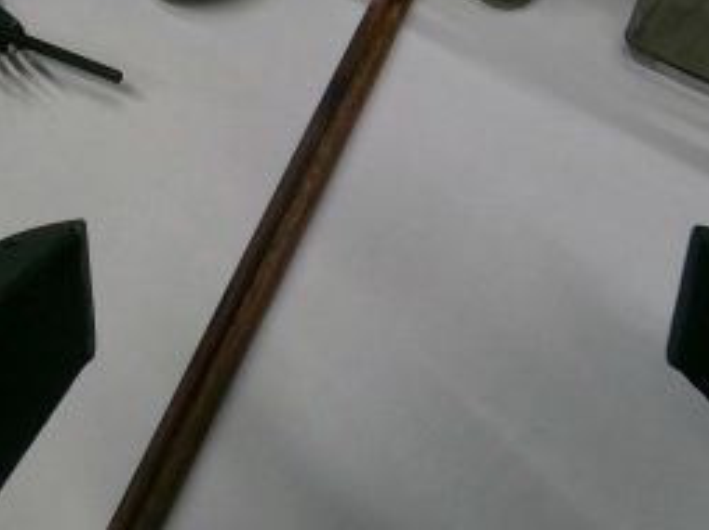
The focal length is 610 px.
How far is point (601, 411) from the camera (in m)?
0.129
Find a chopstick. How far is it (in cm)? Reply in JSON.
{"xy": [154, 483], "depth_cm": 12.9}
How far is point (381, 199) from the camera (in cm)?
17.2
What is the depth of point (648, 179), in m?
0.167
